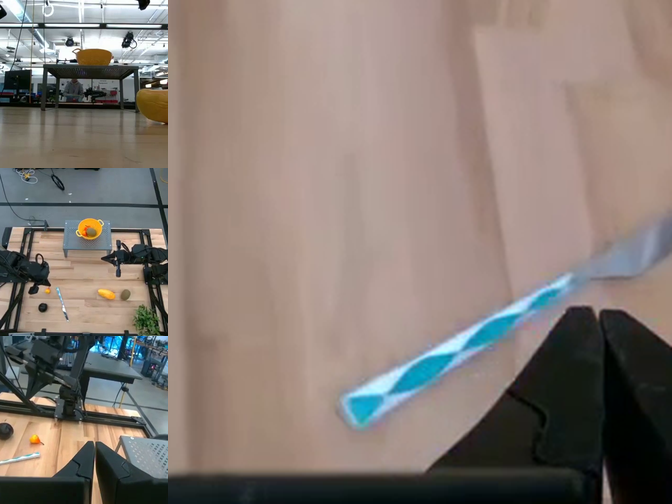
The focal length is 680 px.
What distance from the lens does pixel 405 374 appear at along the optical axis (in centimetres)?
28.5

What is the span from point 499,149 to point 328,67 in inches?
3.56

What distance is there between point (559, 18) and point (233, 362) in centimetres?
23.9

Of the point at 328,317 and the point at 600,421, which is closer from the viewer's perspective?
the point at 600,421

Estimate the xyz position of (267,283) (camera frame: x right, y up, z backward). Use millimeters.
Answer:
(-62, -13, -301)

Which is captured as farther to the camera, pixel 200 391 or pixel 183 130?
pixel 183 130

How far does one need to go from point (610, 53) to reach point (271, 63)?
176 millimetres

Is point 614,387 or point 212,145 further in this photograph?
point 212,145

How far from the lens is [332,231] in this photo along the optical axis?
1.019 feet

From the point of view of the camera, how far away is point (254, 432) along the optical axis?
0.931 ft

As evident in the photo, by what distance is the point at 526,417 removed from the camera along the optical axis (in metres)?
0.07

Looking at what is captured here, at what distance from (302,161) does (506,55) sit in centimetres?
11.8

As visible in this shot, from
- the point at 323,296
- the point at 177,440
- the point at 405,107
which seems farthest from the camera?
the point at 405,107

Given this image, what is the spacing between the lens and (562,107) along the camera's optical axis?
1.131 feet

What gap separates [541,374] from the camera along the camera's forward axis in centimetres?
7.9

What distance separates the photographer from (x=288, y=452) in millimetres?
283

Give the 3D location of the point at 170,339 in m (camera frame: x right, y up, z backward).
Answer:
(-0.097, -0.035, -0.290)

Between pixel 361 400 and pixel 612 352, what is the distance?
0.21 m

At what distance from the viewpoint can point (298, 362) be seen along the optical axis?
29.3cm

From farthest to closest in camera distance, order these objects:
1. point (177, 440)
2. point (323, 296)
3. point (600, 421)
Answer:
point (323, 296)
point (177, 440)
point (600, 421)

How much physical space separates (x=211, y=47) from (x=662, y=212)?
232 millimetres

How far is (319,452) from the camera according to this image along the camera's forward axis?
0.933 feet

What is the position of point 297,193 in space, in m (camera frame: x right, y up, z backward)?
(-0.053, 0.026, -0.313)
